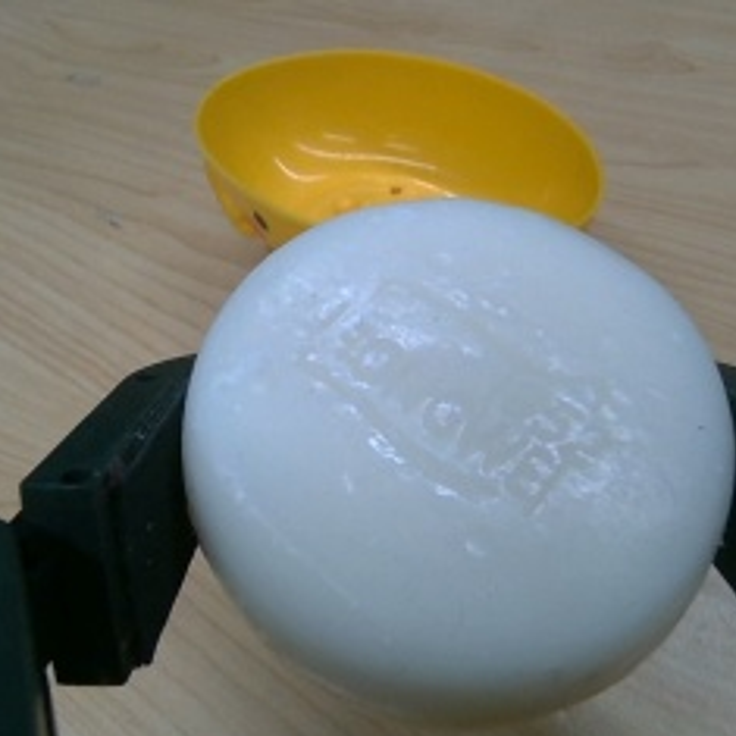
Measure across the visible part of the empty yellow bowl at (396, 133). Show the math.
True size ≈ 10.5 cm
Edge pixels: (206, 154), (581, 131)
Size in pixels = √((581 - 206)² + (154 - 131)²) = 376 px
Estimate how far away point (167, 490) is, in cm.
8.0
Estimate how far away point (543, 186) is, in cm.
19.1
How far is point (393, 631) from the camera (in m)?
0.066
